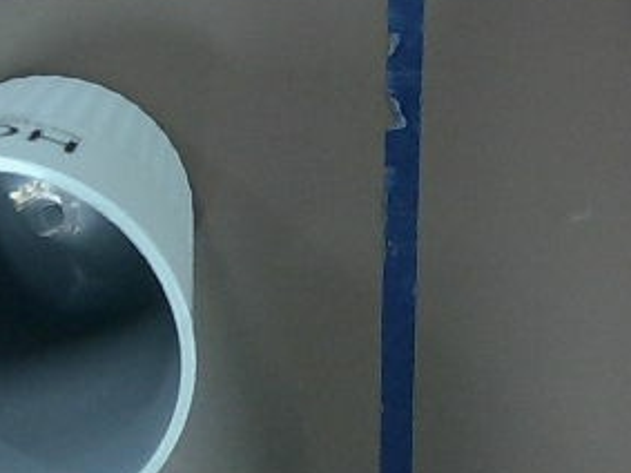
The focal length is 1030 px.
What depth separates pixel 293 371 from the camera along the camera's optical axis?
30.8 cm

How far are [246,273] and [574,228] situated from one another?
0.10 metres

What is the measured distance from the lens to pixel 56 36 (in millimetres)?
271

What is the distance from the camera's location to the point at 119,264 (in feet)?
0.95

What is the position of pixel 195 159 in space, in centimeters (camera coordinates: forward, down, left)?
(28.5, -2.1, 3.3)

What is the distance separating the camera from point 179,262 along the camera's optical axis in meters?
0.21

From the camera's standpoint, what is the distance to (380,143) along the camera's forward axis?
0.944 ft

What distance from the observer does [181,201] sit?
253 mm

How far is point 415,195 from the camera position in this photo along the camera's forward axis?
29.3 cm

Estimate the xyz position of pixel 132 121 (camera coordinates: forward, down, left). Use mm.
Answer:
(256, -29, 46)

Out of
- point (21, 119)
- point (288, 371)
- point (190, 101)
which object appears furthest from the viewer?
point (288, 371)

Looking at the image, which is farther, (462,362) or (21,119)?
(462,362)

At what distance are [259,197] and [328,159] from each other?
22 mm

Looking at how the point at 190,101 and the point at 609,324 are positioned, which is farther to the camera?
the point at 609,324

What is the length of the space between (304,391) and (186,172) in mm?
78

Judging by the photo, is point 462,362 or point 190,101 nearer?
point 190,101

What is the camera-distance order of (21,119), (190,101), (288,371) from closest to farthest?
1. (21,119)
2. (190,101)
3. (288,371)

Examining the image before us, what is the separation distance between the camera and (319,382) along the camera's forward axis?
1.016ft

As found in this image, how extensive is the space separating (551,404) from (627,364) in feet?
0.08

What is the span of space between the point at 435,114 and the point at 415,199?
0.081 feet

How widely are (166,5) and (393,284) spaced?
0.10 metres

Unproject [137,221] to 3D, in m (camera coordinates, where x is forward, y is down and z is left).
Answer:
(0.190, -0.003, 0.033)

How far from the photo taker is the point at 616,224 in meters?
0.30
